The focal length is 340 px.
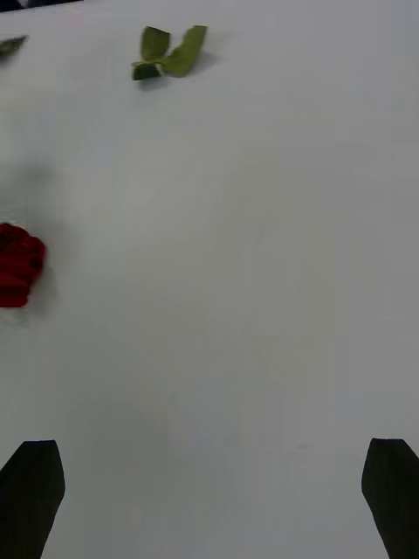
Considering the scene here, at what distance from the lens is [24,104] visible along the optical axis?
1.639ft

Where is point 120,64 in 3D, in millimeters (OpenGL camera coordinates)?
(-104, 269, -422)

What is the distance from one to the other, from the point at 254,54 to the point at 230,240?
0.637 feet

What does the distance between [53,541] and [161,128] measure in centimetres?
41.0

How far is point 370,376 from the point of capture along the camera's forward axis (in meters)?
0.228

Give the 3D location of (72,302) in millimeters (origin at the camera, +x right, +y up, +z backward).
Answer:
(-139, -23, -360)

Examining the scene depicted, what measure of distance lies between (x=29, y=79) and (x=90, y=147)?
0.706 feet

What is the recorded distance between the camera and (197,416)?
0.272m

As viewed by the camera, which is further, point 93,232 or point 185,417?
point 93,232

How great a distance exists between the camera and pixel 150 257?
1.083 ft

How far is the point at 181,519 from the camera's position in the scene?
0.849 feet

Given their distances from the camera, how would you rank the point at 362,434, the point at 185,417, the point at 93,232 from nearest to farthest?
the point at 362,434
the point at 185,417
the point at 93,232

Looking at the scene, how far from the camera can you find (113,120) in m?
0.402

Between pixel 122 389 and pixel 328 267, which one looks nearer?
pixel 328 267

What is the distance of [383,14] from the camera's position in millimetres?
286

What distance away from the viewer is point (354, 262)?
249 millimetres

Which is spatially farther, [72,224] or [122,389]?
[72,224]

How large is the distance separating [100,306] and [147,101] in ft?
0.769

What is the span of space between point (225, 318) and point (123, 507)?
0.178 meters

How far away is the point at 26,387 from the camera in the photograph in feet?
1.181

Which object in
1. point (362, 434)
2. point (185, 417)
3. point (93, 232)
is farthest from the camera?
point (93, 232)

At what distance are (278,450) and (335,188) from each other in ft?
0.659

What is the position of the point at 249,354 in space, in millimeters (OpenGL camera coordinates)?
(34, -57, -267)
